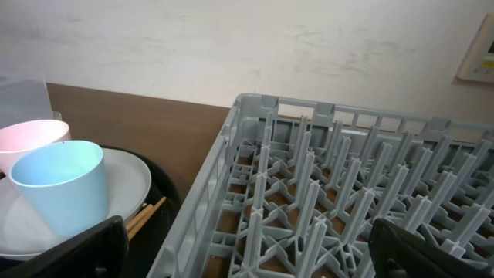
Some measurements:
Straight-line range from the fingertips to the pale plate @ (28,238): 30.0 cm.
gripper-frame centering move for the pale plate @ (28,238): Left 23.5 cm and down 13.9 cm.
